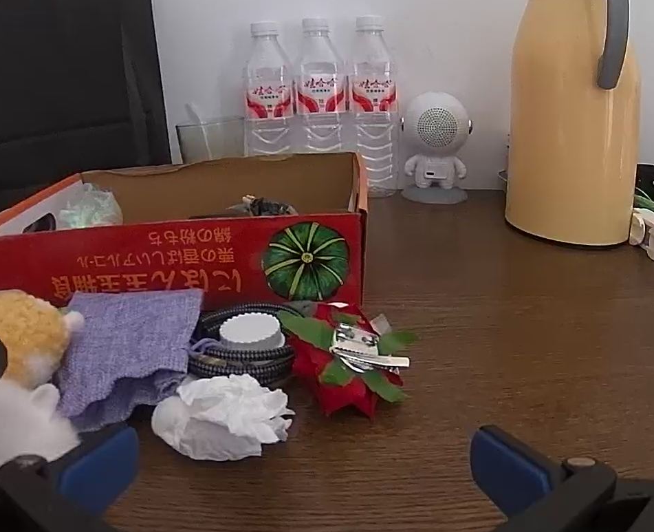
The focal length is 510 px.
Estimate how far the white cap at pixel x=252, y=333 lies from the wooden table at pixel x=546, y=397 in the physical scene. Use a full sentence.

The estimated distance from the white cap at pixel x=252, y=333 to the wooden table at pixel x=546, y=397 is 0.172 meters.

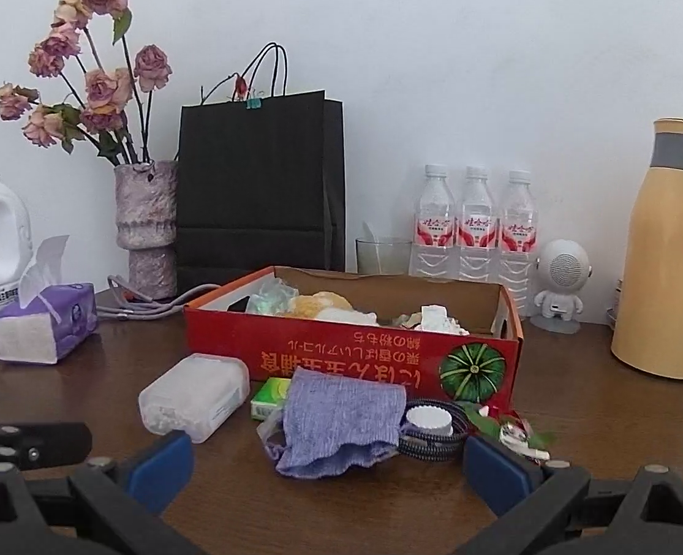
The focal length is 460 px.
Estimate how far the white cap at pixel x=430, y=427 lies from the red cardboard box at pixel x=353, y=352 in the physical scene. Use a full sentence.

The estimated distance from the white cap at pixel x=430, y=427 to the red cardboard box at pixel x=353, y=352 is 0.104 meters.

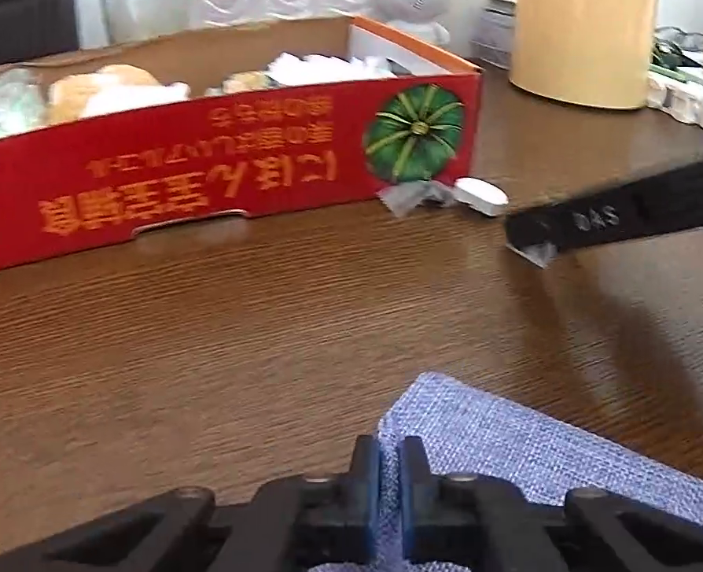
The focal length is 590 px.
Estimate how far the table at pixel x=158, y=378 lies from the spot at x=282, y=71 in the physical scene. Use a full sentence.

The estimated distance from the table at pixel x=158, y=378 to the spot at x=282, y=71 is 0.284 meters.

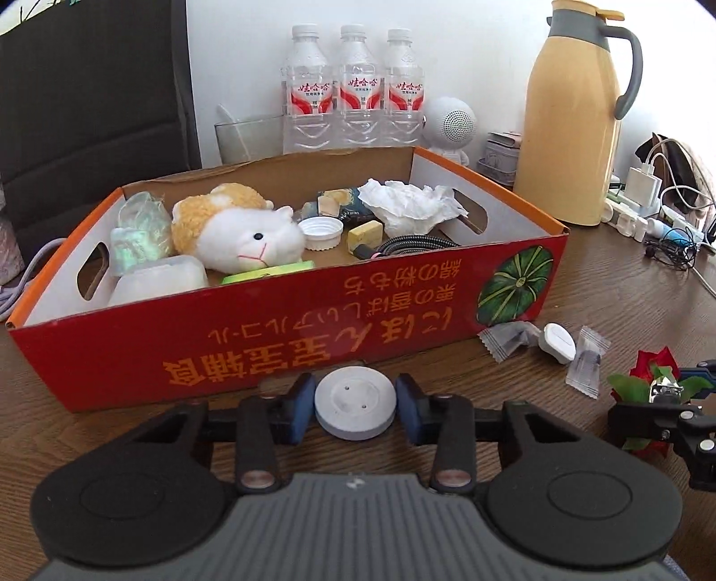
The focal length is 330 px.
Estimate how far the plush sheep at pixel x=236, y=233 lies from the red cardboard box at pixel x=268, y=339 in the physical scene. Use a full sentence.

The estimated distance from the plush sheep at pixel x=236, y=233 to the red cardboard box at pixel x=268, y=339 is 0.104 meters.

